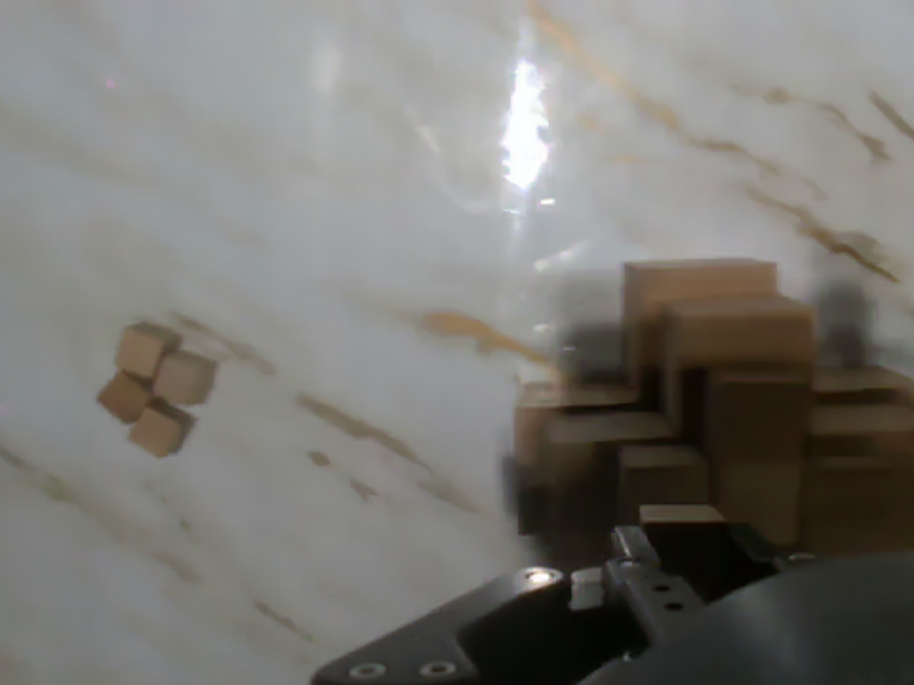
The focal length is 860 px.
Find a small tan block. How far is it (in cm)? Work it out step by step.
Location: (189, 370)
Endpoints: (160, 370), (213, 388)
Size in the image = √((213 − 160)² + (388 − 370)²) = 56 px
Actual size ≈ 2.6 cm
Distance = focal length × actual size ÷ size in the image = 860 × 2.6 ÷ 56 = 39.9 cm
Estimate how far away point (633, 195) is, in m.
0.410
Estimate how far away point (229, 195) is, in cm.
40.6
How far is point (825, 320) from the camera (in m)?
0.421
